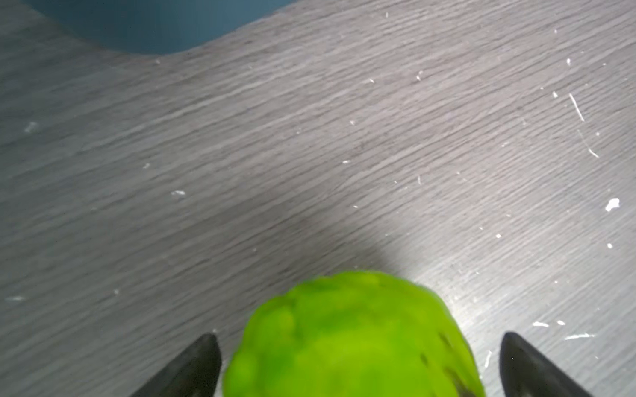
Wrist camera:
1. Are the camera and the worktop @ (x=336, y=141) more than 12in apart? Return JSON.
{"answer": false}
2. Depth reading at the surface at (x=482, y=269), in inches? Round it. Return JSON.
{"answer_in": 5}
3. Estimate how far from the lens the surface at (x=98, y=352) is. (Unit: inches) Round it. Return JSON.
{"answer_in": 5}
4. Estimate the distance from the camera to the surface at (x=172, y=60). (Unit: inches) Round it. Return JSON.
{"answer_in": 5}
5. How far does the camera sit from the surface at (x=474, y=250), in inches? Round it. Return JSON.
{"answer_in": 5}
